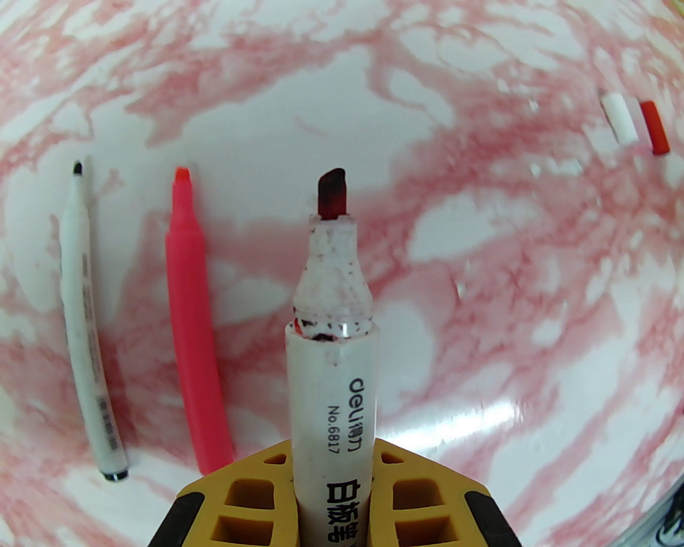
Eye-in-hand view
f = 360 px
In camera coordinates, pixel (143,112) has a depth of 13.1 cm.
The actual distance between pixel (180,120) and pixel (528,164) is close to 15.6 cm.
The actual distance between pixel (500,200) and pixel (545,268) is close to 3.8 cm.
